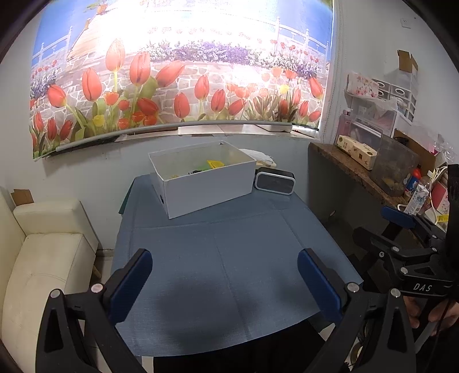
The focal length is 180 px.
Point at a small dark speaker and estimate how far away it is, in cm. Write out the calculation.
Location: (273, 180)
Edges: (272, 192), (277, 169)
Span in pixels = √((277 − 272)² + (192 − 169)²) = 24 px
True span ≈ 7.9 cm
Distance = focal length × true span / span in pixels = 180 × 7.9 / 24 = 59.2 cm
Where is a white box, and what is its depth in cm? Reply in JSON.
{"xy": [184, 194], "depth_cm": 44.2}
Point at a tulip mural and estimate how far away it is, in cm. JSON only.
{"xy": [120, 87], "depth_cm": 45.5}
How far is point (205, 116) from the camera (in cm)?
64.7
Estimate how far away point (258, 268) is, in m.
0.357
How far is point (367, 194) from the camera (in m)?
1.061
